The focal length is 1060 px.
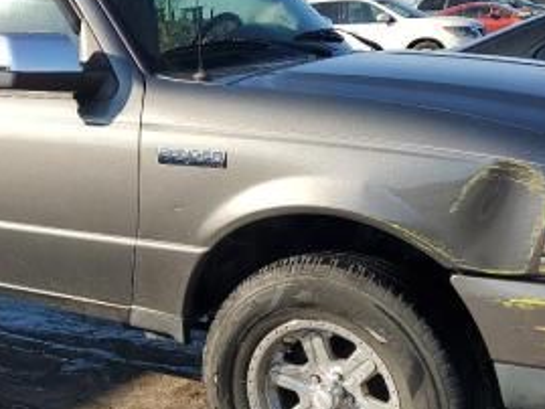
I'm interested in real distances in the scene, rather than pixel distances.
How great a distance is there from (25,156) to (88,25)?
1.75 feet

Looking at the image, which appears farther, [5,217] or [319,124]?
[5,217]

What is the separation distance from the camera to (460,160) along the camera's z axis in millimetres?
3090

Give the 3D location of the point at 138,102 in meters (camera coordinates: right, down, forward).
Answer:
(-0.46, -0.35, 3.60)

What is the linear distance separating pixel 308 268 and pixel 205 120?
60cm

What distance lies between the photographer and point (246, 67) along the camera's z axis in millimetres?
3858

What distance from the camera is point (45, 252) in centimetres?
388

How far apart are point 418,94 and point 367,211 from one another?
45cm

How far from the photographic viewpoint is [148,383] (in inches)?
186

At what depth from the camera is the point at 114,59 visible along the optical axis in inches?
145

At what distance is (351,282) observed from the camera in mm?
3223

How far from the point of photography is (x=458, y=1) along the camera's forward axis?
31.4 metres

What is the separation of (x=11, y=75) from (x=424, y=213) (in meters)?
1.45

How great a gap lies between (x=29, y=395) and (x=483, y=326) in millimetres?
2271

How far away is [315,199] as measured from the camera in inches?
128

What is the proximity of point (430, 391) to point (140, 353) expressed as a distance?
7.47ft

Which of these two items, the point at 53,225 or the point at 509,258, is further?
the point at 53,225

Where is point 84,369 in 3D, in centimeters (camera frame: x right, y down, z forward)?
(-88, 78, 490)

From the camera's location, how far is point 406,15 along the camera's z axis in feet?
67.2

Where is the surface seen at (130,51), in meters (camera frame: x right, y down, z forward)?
(-0.50, -0.54, 3.69)

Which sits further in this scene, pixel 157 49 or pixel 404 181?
pixel 157 49
